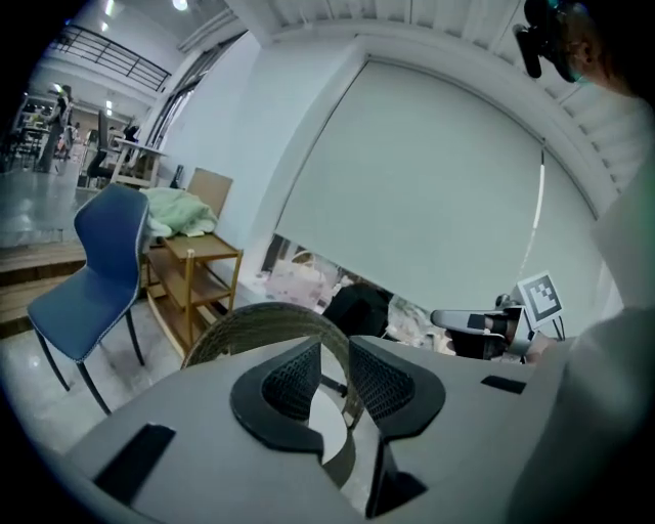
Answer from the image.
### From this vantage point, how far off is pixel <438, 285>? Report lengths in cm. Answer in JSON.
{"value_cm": 83.9}

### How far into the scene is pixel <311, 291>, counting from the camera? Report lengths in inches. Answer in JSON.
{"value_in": 36.6}

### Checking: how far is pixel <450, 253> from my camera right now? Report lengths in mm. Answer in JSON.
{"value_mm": 804}

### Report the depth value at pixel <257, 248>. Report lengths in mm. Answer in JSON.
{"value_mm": 1002}

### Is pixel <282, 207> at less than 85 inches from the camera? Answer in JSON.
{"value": true}

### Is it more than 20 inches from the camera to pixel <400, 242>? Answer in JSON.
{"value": true}

